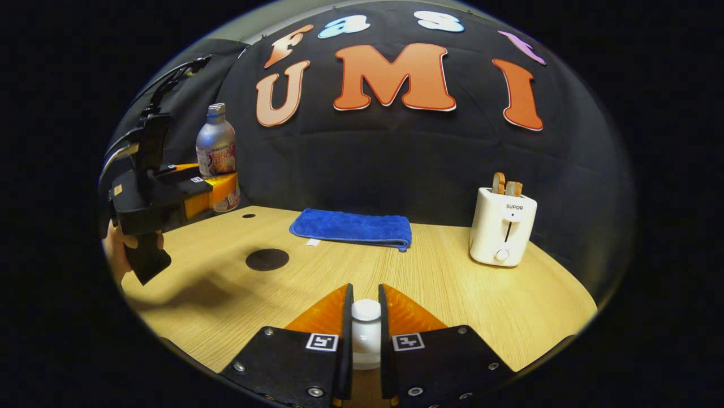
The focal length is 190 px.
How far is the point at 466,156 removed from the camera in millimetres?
420

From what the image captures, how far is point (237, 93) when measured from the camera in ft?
1.776

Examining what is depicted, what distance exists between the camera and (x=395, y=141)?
1.550ft

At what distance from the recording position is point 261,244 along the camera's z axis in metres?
0.400

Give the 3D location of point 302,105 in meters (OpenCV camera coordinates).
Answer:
(-0.199, -0.392, 0.491)

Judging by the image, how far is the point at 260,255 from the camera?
1.131ft

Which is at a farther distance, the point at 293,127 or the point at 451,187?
the point at 293,127

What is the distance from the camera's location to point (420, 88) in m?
0.382

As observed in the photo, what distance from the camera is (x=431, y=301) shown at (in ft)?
0.728

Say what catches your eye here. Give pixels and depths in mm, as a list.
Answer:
- folded blue towel (352,228): 495 mm
- wooden table (452,283): 258 mm
- white toaster (502,233): 261 mm
- dark round coaster (267,259): 334 mm
- teacup lid (366,311): 106 mm

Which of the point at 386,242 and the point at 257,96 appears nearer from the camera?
the point at 386,242

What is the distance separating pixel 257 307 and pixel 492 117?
701mm

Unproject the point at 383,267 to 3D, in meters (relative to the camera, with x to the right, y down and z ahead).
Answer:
(0.040, 0.126, 0.328)

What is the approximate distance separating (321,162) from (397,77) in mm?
391

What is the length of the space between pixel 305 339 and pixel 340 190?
531mm

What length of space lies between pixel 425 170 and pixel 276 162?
1.688ft

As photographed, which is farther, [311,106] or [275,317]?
[311,106]

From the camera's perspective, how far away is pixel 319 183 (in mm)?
580
